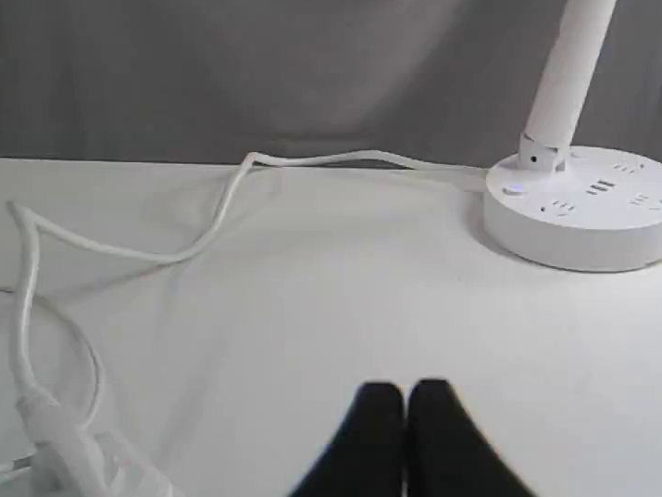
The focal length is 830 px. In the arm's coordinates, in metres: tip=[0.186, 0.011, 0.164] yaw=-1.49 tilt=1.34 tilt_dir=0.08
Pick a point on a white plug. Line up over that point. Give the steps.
White plug: at (63, 465)
Where the gripper would land: below the picture
Gap right in the picture ≈ -0.132 m
Gap up in the picture ≈ 0.143 m
Picture right, in the arm's axes = (cos(yaw), sin(yaw)) = (cos(-1.49), sin(-1.49)) = (0.081, -0.997)
Picture up, in the arm's axes = (-sin(yaw), cos(yaw)) = (0.997, 0.081)
Move = gap right × picture right + gap up × picture up = -0.132 × (0.081, -0.997) + 0.143 × (0.997, 0.081) = (0.132, 0.143) m
Goal = tip + move = (0.186, 0.011) + (0.132, 0.143) = (0.318, 0.154) m
Distance to move = √(0.132² + 0.143²) = 0.195 m
Lined up to begin with (within 0.02 m)? 0.195 ≥ 0.02, so no
